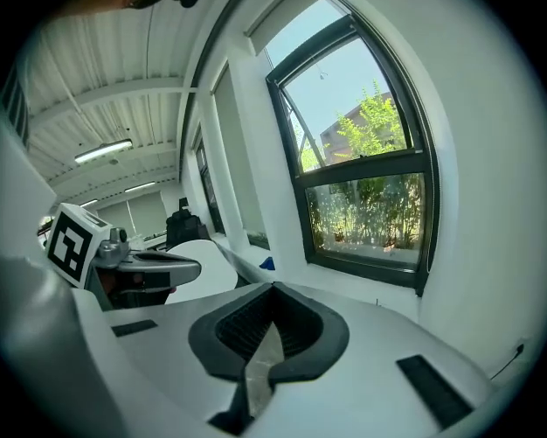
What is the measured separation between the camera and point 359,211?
581 millimetres

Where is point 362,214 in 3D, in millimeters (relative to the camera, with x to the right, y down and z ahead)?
(436, -21, 576)

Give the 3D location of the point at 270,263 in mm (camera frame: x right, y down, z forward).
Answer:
(-22, 320, 919)

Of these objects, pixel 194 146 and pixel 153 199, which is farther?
pixel 153 199

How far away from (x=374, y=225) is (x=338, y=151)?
40.4 cm

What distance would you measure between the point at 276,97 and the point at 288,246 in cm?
94.4

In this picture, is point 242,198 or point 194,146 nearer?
point 242,198

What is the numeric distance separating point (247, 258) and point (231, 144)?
0.984 meters

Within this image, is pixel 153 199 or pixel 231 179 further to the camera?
pixel 153 199

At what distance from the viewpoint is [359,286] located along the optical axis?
1.692ft

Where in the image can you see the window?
(371, 171)

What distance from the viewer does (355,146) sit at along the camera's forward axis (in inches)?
19.83

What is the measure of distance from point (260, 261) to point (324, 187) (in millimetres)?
701

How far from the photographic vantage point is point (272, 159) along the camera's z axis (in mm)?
718

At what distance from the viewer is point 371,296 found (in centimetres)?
43.1

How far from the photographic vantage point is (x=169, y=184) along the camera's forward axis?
3029 mm

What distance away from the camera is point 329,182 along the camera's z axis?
2.075 feet

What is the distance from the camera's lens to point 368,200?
1.756 ft
